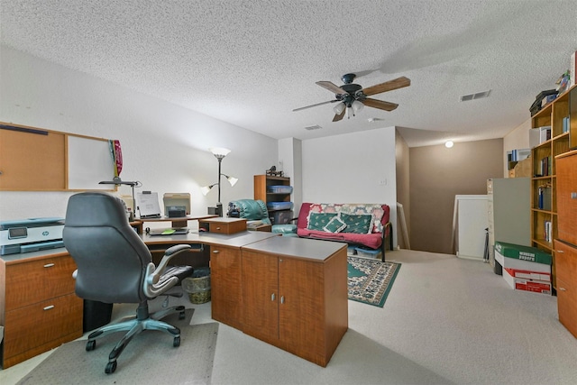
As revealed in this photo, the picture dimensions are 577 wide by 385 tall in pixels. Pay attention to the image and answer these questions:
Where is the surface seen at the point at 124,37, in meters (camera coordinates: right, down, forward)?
(-1.33, -1.26, 1.82)

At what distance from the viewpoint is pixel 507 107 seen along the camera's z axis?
336cm

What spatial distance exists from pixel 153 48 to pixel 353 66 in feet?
6.07

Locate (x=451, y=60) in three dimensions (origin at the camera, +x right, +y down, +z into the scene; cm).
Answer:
(157, -127, 216)

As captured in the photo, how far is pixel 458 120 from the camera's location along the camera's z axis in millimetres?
3955

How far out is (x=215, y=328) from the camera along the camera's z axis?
1965 millimetres

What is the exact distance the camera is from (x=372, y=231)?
13.7 feet

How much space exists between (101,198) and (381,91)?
8.18ft

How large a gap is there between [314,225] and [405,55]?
3.29m

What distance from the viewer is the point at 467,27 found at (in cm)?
171

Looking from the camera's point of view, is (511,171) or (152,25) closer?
(152,25)

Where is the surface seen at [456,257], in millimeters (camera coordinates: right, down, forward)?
(3018, 1165, 4027)

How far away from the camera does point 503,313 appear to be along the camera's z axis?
219 cm

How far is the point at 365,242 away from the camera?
3.78 meters

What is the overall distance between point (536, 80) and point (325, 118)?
8.45ft

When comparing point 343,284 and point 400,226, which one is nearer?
point 343,284

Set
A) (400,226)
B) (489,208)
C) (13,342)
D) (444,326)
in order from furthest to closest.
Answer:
(400,226) > (489,208) > (444,326) > (13,342)

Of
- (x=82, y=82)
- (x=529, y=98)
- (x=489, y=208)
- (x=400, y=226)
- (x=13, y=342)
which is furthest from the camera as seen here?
(x=400, y=226)

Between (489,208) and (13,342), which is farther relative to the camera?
(489,208)

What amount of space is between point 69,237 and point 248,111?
269 cm

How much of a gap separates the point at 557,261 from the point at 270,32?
3.23m

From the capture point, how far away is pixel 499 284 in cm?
285

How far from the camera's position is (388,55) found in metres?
2.06
